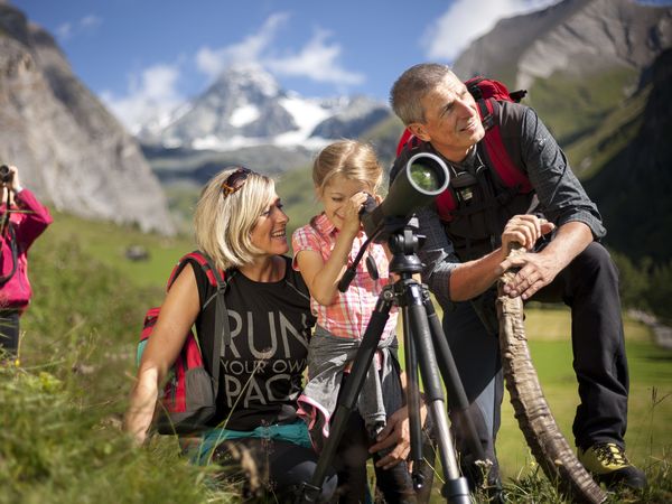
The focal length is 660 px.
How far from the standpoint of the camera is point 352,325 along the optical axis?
3.78 meters

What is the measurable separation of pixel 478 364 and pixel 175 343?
1924mm

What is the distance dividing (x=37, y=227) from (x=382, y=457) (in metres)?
4.07

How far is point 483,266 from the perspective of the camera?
3656 millimetres

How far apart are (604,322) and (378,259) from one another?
131 centimetres

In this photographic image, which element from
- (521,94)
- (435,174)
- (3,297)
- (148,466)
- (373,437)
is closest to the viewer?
(148,466)

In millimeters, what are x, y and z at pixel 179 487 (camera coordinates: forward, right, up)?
(2447, -579, -874)

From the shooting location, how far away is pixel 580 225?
3729 mm

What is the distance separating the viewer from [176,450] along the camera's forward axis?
3.16m

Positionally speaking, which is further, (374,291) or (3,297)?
(3,297)

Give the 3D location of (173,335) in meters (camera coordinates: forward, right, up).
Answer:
(3.73, -0.92, -0.47)

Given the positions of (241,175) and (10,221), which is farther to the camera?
(10,221)

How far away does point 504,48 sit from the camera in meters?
18.6

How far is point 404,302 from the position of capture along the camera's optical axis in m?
3.08

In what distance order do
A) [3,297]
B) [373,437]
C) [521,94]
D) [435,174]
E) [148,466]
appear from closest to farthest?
[148,466]
[435,174]
[373,437]
[521,94]
[3,297]

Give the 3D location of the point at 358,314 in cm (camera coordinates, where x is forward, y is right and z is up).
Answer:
(381, 13, -36)

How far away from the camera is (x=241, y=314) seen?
3.89 metres

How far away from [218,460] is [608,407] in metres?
2.04

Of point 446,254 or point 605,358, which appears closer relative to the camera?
point 605,358

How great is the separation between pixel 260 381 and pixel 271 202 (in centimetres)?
107

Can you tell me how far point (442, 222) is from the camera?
14.4 ft

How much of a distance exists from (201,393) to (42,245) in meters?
30.1

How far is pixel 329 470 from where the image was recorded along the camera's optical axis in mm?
3494
